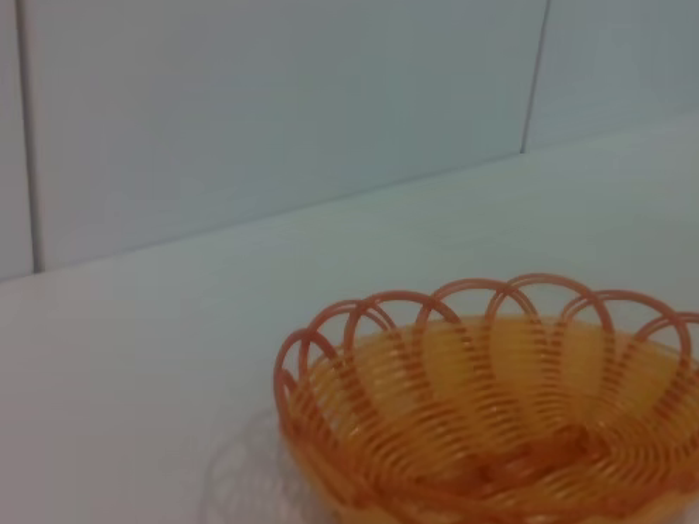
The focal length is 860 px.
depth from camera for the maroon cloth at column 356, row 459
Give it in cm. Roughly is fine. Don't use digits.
not in view
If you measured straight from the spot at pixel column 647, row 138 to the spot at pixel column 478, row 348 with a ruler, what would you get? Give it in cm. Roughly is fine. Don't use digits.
forty-eight centimetres
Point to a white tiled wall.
column 278, row 64
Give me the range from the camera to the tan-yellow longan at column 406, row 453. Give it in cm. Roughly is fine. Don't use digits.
no tan-yellow longan in view
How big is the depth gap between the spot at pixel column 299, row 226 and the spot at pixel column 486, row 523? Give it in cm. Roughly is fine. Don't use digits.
twenty-eight centimetres
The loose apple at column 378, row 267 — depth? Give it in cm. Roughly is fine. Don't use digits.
no loose apple visible
